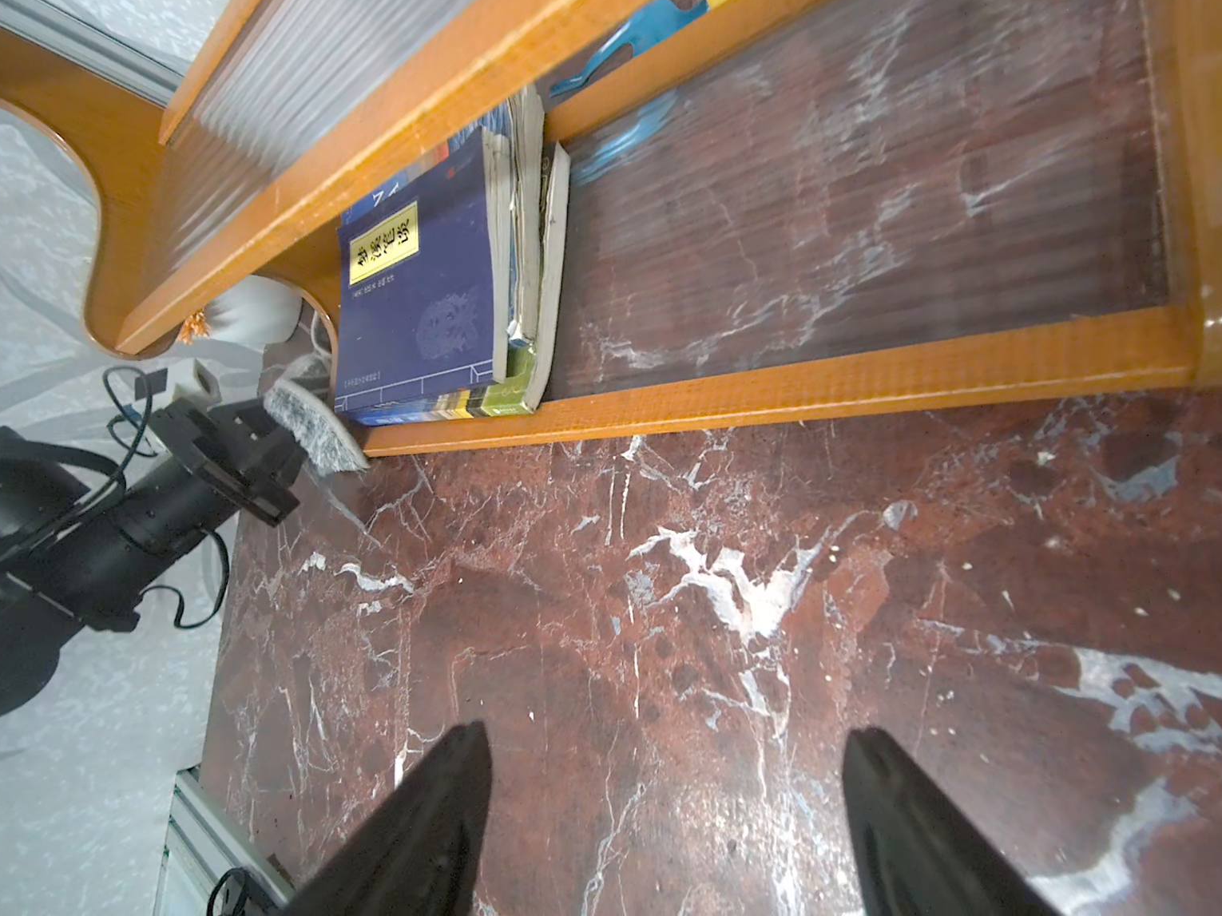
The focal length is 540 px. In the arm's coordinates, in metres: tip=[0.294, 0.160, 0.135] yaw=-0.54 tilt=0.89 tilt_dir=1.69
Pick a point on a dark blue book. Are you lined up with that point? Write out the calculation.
Dark blue book: at (426, 268)
Where the gripper would land, going straight down: (883, 650)
Gap right in the image ≈ -0.243 m
Gap up in the image ≈ 0.194 m
Image right, in the arm's axes = (cos(yaw), sin(yaw)) = (cos(-0.54), sin(-0.54)) = (0.858, -0.514)
Image up, in the arm's axes = (-sin(yaw), cos(yaw)) = (0.514, 0.858)
Move = gap right * image right + gap up * image up = -0.243 * (0.858, -0.514) + 0.194 * (0.514, 0.858) = (-0.109, 0.291) m
Target = tip + move = (0.294, 0.160) + (-0.109, 0.291) = (0.185, 0.451) m
Distance to move = sqrt((-0.109)^2 + 0.291^2) = 0.311 m
Lined up (within 0.02 m)? 0.311 >= 0.02, so no
